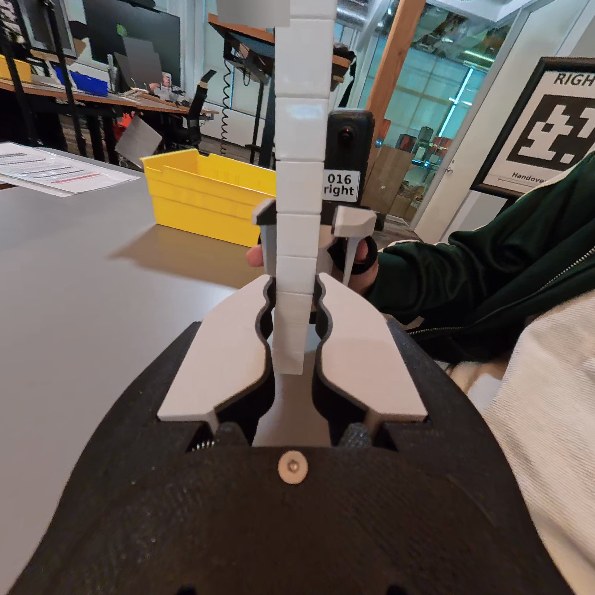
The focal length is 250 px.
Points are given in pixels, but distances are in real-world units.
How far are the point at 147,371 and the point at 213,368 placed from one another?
0.065 ft

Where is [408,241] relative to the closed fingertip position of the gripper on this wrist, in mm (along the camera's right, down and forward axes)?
(155, -67, 199)

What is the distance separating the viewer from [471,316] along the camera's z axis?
1.090 feet

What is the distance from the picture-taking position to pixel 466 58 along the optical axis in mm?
3970

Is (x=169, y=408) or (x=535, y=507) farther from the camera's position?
(x=535, y=507)

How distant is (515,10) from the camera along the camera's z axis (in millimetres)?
2647

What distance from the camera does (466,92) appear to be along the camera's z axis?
4.129 meters

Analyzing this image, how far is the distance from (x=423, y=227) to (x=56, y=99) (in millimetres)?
3976

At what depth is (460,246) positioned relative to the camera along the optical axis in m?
0.373

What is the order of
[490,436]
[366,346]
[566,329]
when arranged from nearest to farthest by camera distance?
[490,436]
[366,346]
[566,329]

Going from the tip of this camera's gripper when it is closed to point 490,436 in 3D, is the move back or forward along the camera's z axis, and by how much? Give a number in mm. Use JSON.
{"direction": "back", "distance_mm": 85}

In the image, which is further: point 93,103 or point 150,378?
point 93,103

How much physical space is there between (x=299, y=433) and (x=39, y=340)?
235mm

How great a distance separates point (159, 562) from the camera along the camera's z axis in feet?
0.128

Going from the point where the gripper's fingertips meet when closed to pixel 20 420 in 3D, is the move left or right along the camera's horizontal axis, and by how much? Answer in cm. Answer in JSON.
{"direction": "left", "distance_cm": 18.2}

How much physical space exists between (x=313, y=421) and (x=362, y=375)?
16.5 centimetres

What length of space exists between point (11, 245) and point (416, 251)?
50.2 centimetres

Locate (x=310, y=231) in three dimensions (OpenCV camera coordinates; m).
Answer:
(0.006, -0.031, 0.116)

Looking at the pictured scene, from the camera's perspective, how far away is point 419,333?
345 millimetres

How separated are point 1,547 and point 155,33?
671.9cm

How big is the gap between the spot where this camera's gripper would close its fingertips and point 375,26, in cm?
574.2

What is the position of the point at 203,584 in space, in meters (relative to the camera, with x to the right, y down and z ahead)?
(-0.014, 0.043, 0.037)

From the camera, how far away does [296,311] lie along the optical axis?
13.7cm

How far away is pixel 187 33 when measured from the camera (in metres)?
4.938

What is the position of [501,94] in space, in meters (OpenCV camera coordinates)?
(2.189, -2.182, 2.681)

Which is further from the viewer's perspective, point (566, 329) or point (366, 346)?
point (566, 329)

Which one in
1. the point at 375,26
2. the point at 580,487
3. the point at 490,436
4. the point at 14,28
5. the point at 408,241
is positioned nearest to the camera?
the point at 490,436
